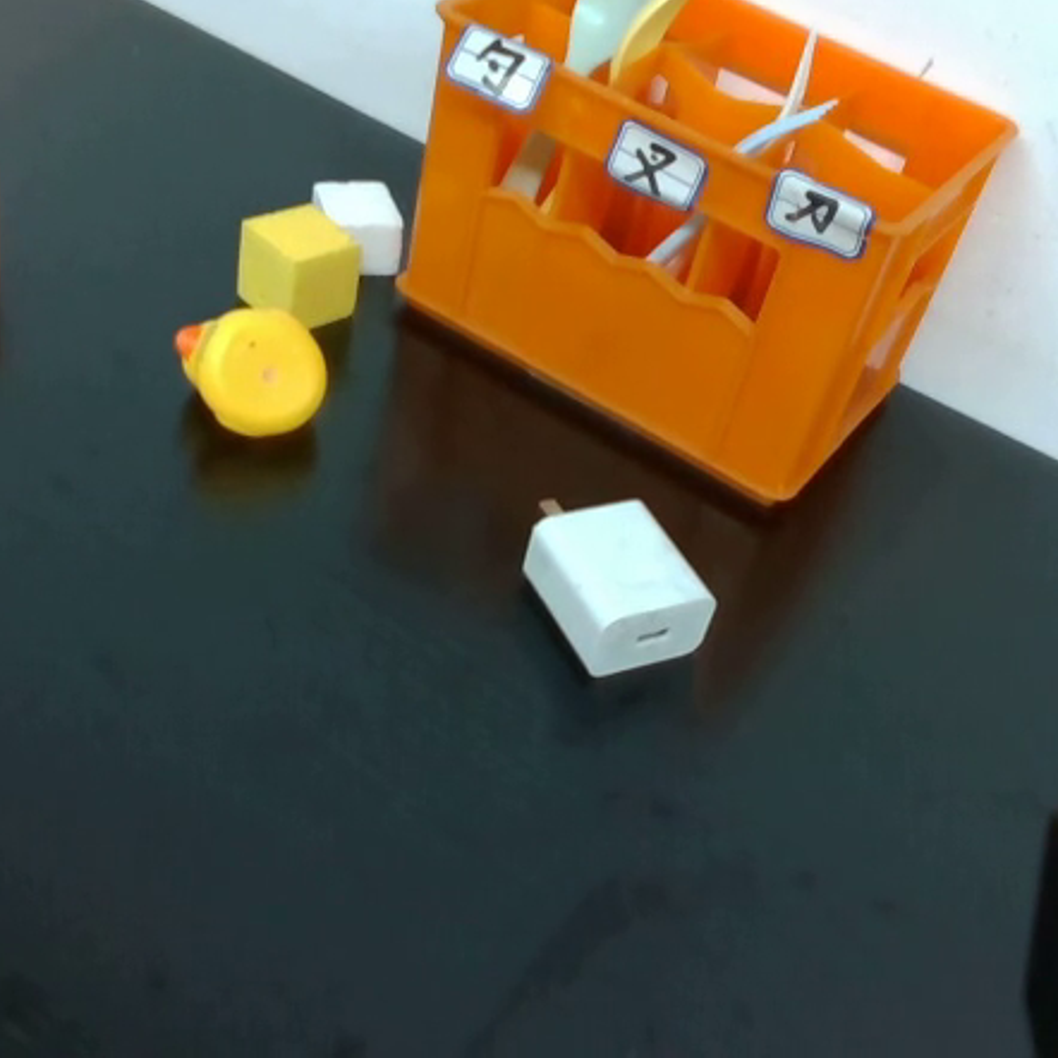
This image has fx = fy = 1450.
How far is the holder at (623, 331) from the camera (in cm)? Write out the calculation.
Physical size ≈ 22.2 cm
Edge pixels: (437, 82), (918, 329)
Size in the image = √((918 - 437)² + (329 - 82)²) = 541 px
Distance = focal length × physical size / size in the image = 1450 × 22.2 / 541 = 59.5 cm
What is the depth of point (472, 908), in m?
0.409
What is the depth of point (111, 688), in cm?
43.4
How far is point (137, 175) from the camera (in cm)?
63.5
